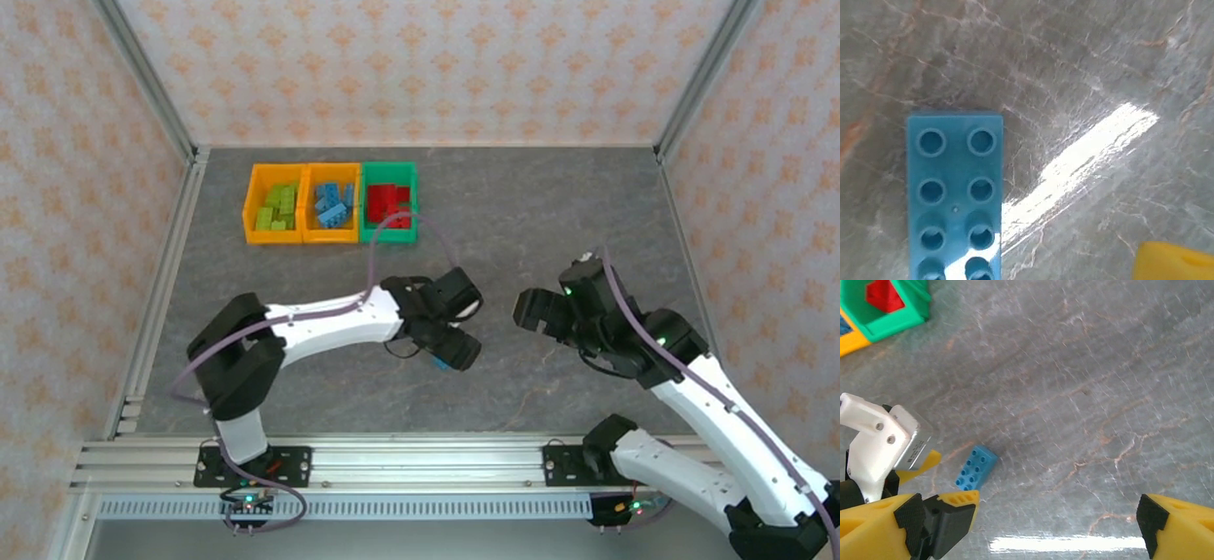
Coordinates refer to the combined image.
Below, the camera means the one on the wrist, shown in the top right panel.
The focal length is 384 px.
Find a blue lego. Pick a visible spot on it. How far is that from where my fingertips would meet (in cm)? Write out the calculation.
Where the fingertips would meet: at (982, 258), depth ~ 9.4 cm
Blue lego: at (954, 204), depth ~ 12.8 cm
Ahead = object depth - fingertip depth = 12.8 - 9.4 = 3.4 cm
Right of the fingertips ~ -0.9 cm
Down from the fingertips ~ -0.6 cm
Straight-line distance = sqrt(ahead**2 + right**2 + down**2) = sqrt(3.4**2 + (-0.9)**2 + (-0.6)**2) = 3.6 cm
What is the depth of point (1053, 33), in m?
0.144
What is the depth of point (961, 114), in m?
0.127
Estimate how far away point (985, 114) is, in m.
0.128
